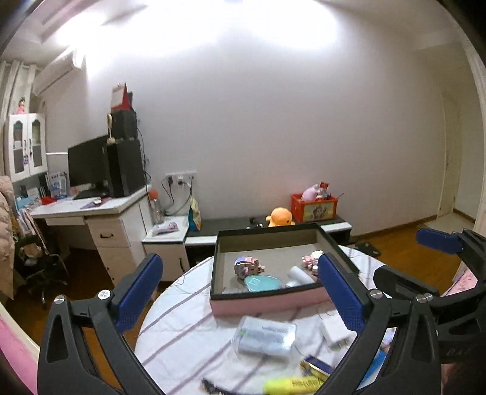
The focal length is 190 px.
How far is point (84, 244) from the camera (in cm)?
156.9
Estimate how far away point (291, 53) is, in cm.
112.5
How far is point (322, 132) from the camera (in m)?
1.332
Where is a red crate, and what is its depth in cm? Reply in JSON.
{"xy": [314, 208], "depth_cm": 128.0}
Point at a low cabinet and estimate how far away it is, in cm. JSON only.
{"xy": [335, 227], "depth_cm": 118.2}
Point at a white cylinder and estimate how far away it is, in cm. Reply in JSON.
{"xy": [299, 275], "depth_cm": 30.7}
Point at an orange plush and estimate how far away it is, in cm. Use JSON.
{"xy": [281, 217], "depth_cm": 119.8}
